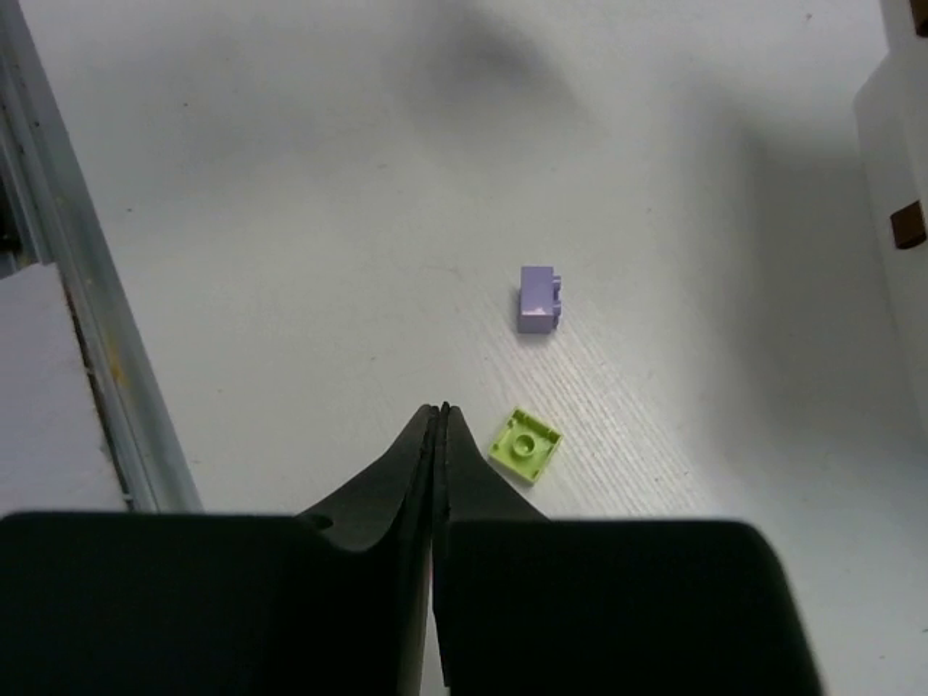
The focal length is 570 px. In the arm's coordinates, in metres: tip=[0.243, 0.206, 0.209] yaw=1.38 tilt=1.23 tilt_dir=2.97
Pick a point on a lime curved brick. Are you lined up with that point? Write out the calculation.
Lime curved brick: pixel (524, 448)
Going straight down, the gripper lands at: (478, 497)
Offset right in the image ≈ 0.027 m
Offset up in the image ≈ 0.027 m
Image right, in the arm's axes = (cos(yaw), sin(yaw)) = (cos(1.38), sin(1.38)) = (0.190, 0.982)
Image up, in the arm's axes = (-sin(yaw), cos(yaw)) = (-0.982, 0.190)
Move = offset right × image right + offset up × image up = 0.027 × (0.190, 0.982) + 0.027 × (-0.982, 0.190) = (-0.021, 0.032) m
Goal = tip + move = (0.243, 0.206) + (-0.021, 0.032) = (0.222, 0.238) m
Distance to move = √((-0.021)² + 0.032²) = 0.038 m
Lined up (within 0.02 m)? 0.038 ≥ 0.02, so no
